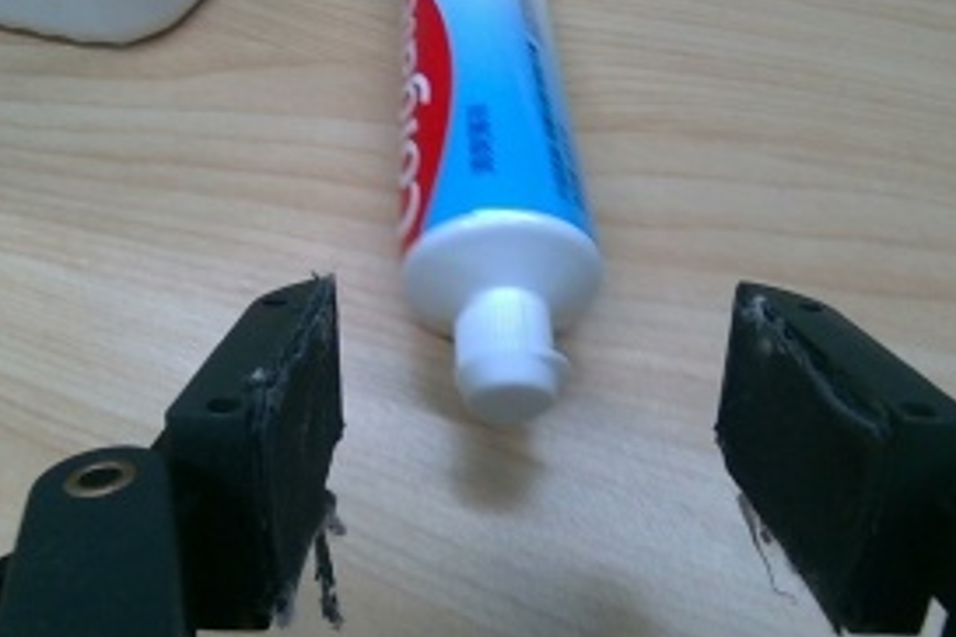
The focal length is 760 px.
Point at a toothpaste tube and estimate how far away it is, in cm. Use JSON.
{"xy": [502, 257], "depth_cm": 13.0}
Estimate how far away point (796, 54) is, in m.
0.21
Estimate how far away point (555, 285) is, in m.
0.14
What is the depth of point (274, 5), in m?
0.22
